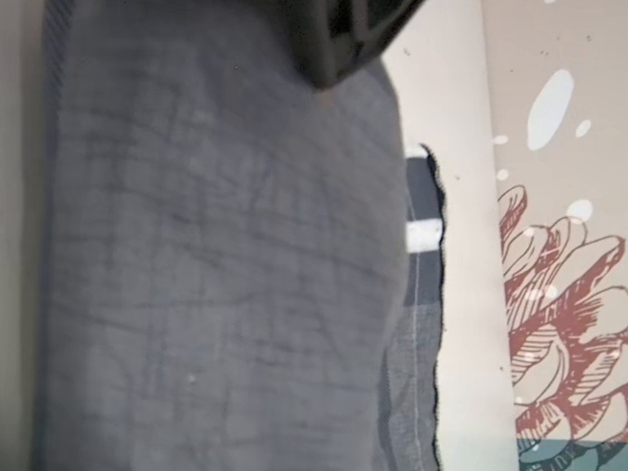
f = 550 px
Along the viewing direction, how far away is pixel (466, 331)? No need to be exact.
~471mm
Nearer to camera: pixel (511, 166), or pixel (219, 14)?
pixel (219, 14)
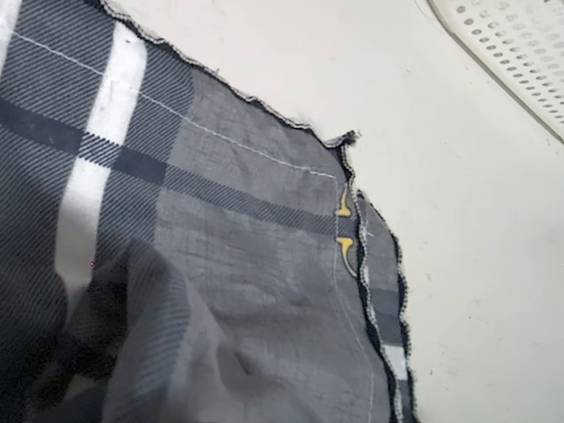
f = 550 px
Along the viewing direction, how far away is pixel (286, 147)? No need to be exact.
~249mm
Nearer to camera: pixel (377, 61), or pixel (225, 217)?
pixel (225, 217)
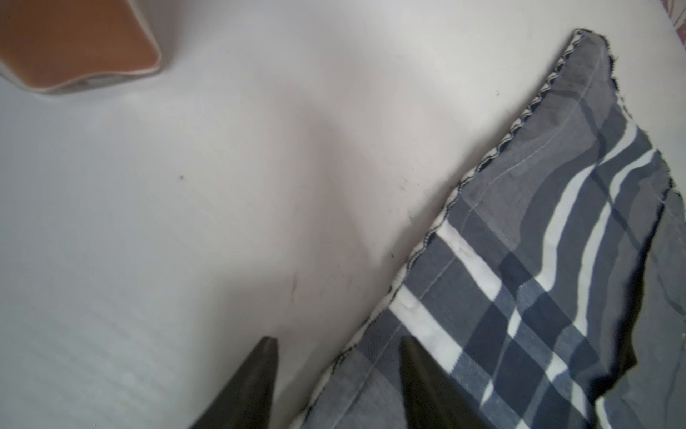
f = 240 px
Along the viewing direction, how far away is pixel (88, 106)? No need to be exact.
~85mm
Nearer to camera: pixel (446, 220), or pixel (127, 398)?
pixel (127, 398)
